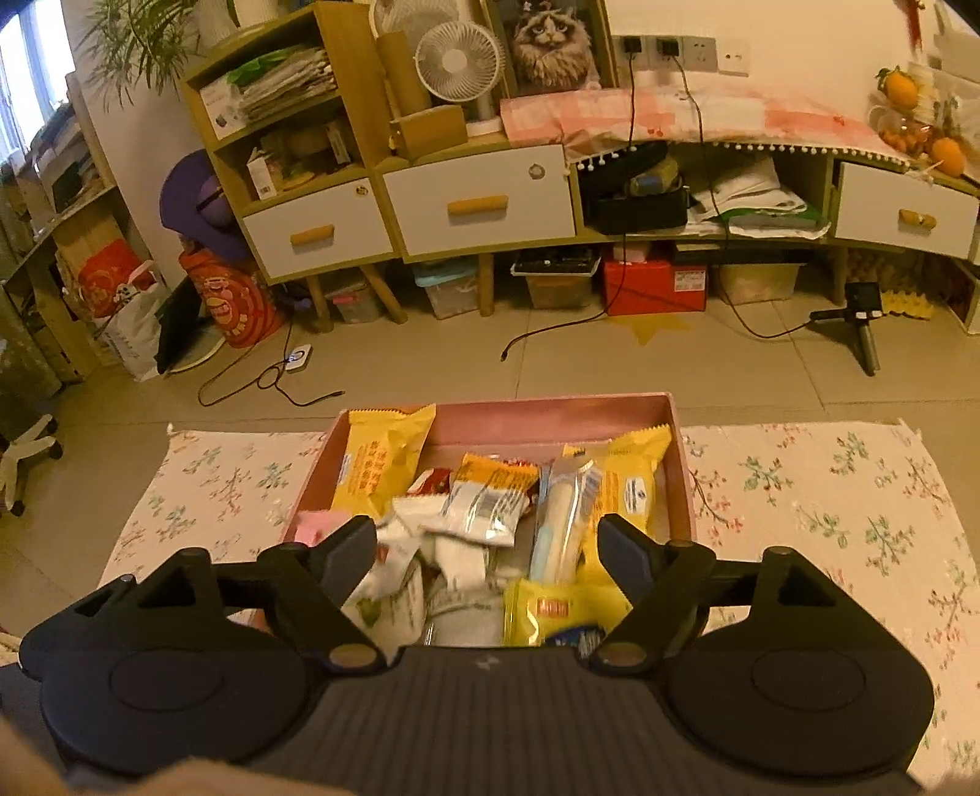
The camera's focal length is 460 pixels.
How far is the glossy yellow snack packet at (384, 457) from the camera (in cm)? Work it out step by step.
Actual span ≈ 5.2 cm
Edges: (345, 450), (417, 464)
Span in pixels = √((417 − 345)² + (464 − 450)²) = 73 px
Distance from the camera = focal length × actual span ÷ span in pixels = 460 × 5.2 ÷ 73 = 32.8 cm
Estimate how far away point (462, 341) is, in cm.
102.6
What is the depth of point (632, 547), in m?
0.105
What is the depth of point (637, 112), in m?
0.673
